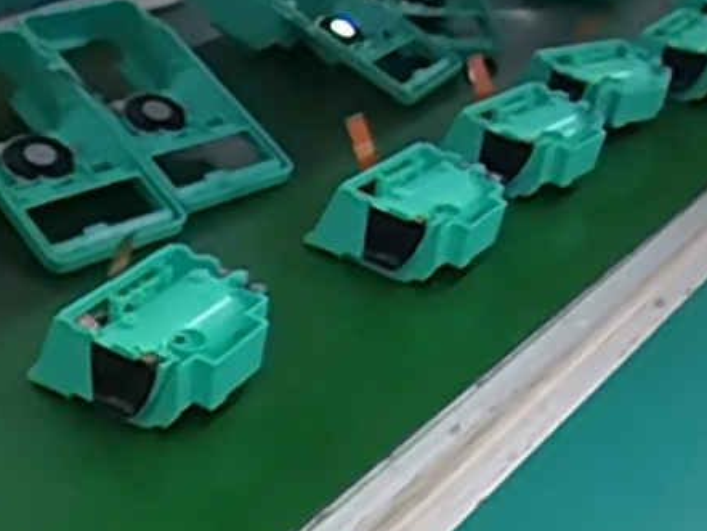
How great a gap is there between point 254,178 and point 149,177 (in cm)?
5.8

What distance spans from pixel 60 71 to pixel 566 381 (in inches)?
12.57

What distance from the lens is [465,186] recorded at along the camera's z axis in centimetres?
57.6

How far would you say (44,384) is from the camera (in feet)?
1.49

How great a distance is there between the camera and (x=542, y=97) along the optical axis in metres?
0.68

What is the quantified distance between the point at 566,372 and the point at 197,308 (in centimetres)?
16.6

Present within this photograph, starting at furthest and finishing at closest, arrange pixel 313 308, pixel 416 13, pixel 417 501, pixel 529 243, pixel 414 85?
pixel 416 13
pixel 414 85
pixel 529 243
pixel 313 308
pixel 417 501

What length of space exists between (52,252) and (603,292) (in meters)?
0.26

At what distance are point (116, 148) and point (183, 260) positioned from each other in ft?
0.46

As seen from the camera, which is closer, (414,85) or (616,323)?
(616,323)

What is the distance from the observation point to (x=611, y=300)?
55.4 centimetres

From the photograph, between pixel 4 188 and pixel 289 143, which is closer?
pixel 4 188

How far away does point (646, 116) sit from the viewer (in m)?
0.75

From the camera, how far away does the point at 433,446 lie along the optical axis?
1.493 ft

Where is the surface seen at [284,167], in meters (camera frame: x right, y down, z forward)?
(-0.038, -0.054, 0.631)

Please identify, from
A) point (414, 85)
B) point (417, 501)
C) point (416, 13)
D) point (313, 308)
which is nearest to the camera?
point (417, 501)

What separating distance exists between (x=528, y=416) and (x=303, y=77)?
15.26 inches

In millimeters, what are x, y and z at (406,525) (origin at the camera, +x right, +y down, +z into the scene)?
(19, 93, 414)

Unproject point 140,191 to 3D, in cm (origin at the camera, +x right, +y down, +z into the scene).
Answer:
(-11.1, -3.8, 59.1)

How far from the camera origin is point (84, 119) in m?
0.61

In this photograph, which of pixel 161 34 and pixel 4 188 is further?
pixel 161 34

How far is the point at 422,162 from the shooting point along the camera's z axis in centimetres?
59.4

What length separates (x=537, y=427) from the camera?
471 millimetres
